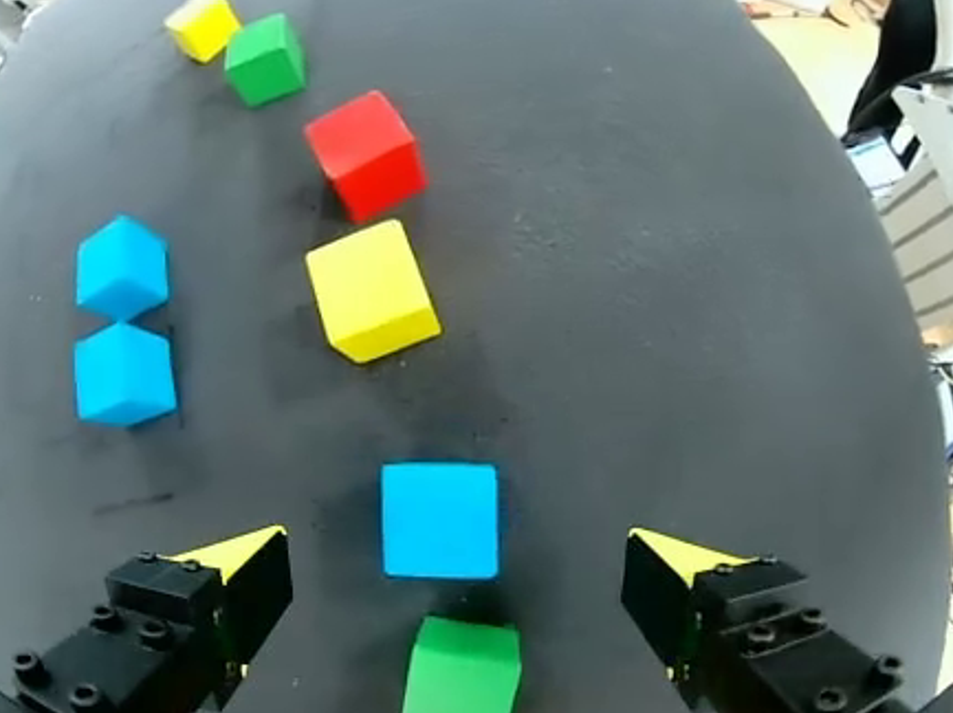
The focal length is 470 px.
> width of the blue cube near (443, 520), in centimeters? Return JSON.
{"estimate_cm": 3}
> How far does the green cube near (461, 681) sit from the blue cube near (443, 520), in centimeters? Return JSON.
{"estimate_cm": 5}
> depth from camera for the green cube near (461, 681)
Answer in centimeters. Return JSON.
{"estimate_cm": 11}
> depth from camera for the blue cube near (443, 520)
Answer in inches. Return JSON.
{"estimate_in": 5}
